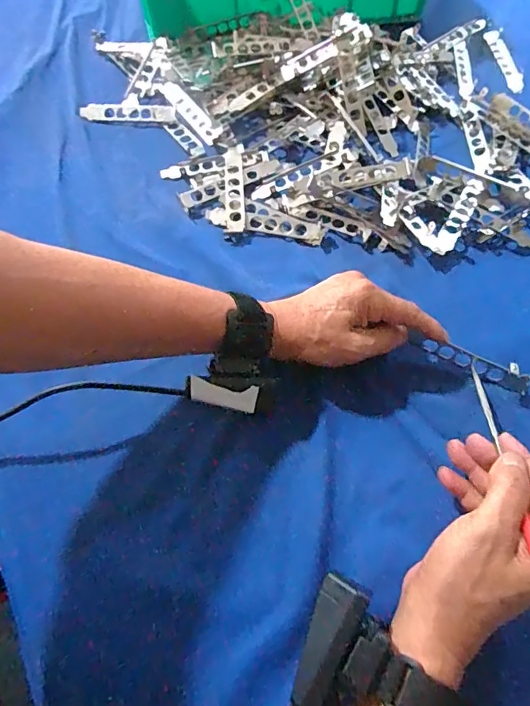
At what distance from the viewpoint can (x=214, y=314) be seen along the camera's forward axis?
1.143ft

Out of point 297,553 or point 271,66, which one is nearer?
point 297,553

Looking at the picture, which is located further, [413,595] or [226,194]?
[226,194]

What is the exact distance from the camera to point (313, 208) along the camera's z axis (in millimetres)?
501

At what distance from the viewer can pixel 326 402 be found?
1.316ft

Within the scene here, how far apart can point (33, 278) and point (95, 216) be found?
26.3cm

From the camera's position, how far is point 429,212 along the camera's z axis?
48.7 cm

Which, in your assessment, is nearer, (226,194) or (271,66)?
(226,194)

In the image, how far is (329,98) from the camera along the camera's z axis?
55.9 cm

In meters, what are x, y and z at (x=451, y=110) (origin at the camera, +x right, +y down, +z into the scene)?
(0.233, -0.304, 0.579)

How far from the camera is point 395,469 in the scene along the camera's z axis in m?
0.378

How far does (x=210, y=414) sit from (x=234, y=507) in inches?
3.02

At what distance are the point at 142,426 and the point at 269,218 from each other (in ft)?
0.803

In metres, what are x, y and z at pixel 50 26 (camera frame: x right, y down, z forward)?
(-0.303, -0.464, 0.684)

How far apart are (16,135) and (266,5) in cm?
36.8

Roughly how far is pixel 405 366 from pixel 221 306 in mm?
170

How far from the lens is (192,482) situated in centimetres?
38.9

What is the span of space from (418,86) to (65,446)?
57.8 centimetres

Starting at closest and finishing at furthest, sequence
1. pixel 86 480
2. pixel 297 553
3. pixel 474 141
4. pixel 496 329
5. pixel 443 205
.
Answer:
pixel 297 553
pixel 86 480
pixel 496 329
pixel 443 205
pixel 474 141

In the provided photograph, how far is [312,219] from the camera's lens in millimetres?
498

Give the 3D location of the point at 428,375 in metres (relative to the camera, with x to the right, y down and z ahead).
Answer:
(0.142, 0.019, 0.413)

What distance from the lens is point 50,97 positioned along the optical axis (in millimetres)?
602

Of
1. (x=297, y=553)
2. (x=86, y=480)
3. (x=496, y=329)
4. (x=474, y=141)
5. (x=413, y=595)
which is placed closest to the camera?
(x=413, y=595)
